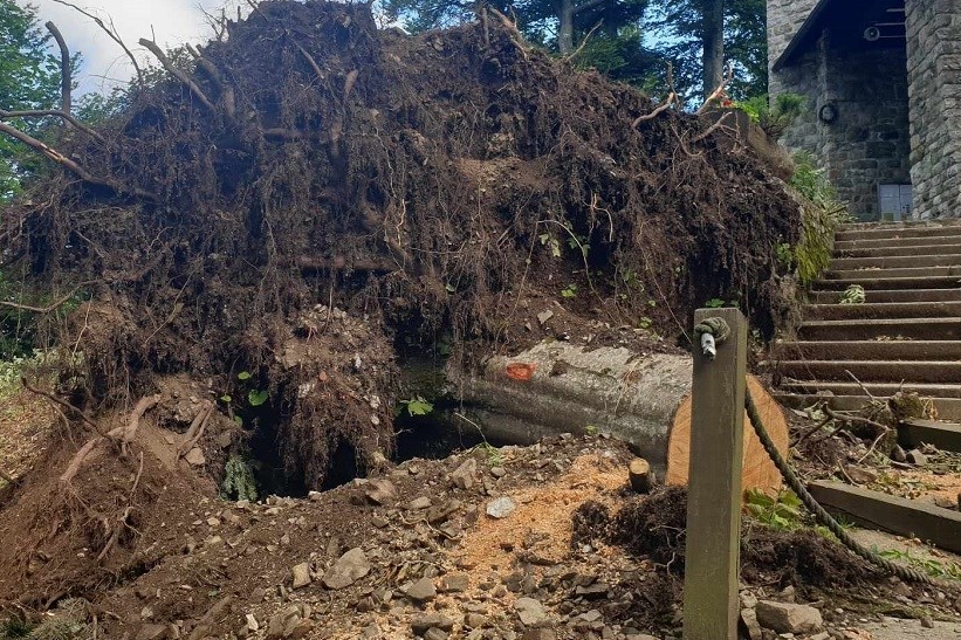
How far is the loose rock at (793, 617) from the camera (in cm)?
285.4
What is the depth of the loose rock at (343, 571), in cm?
387.7
